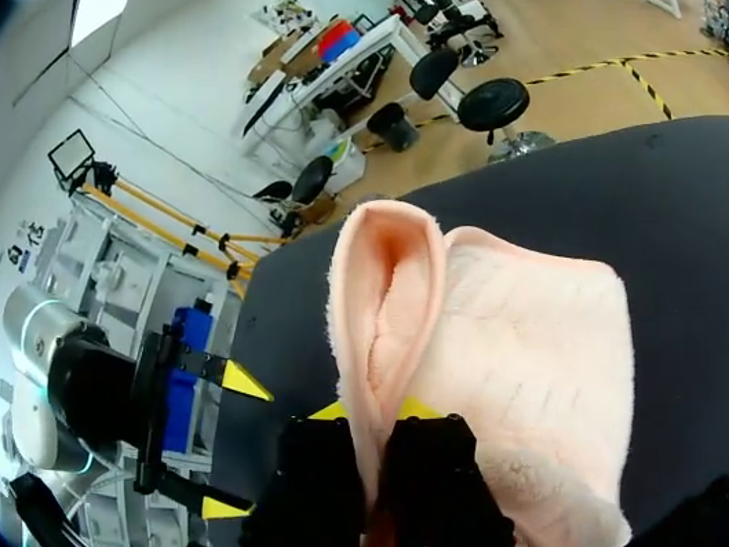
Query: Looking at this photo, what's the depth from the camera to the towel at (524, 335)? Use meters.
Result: 0.138 metres.
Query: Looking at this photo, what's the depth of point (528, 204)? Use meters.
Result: 0.225 metres.
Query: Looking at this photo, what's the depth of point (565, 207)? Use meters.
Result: 0.197 metres.
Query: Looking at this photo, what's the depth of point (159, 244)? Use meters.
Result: 1.533 metres.
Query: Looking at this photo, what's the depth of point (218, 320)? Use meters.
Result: 1.677 metres.
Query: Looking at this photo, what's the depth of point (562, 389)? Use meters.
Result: 0.117 metres.
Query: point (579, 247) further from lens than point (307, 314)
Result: No.
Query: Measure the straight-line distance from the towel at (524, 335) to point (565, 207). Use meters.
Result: 0.135 metres.
